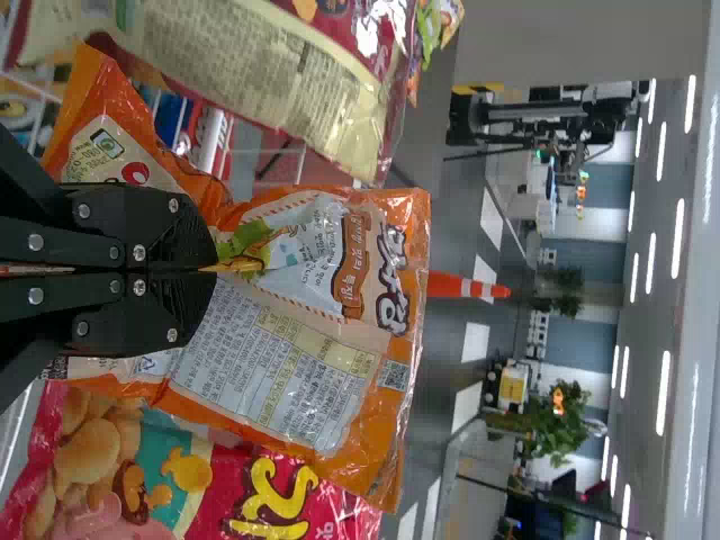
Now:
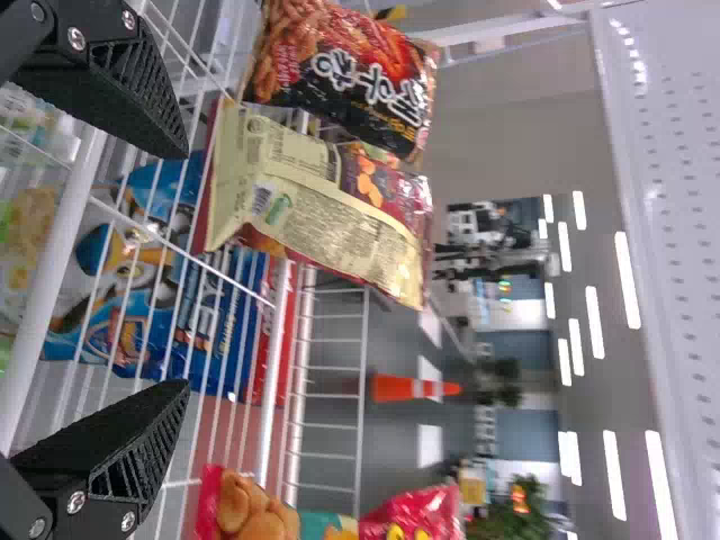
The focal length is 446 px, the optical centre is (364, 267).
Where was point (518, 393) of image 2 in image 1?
[578, 303]
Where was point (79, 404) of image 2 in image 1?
hidden
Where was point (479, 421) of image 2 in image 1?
[532, 325]
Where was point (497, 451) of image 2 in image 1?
[546, 356]
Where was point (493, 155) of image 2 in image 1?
[583, 24]
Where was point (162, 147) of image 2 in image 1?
moved
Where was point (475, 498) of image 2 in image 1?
[514, 396]
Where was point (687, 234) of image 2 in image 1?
out of view
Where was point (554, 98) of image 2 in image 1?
out of view
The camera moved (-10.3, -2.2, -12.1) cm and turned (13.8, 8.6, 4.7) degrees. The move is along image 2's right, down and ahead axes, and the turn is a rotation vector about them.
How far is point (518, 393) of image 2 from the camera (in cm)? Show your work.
Match in image 1: (578, 303)
Lens distortion: small
Corrected for the turn = (578, 303) rotated by (-13.8, -8.6, -4.7) degrees = (514, 395)
Shift in x = 514 - 518 = -4 px, too small to triangulate
Depth ≈ 686.6 cm
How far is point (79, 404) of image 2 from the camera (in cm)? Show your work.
Match in image 1: hidden, so can't triangulate
Depth ≈ 51.2 cm
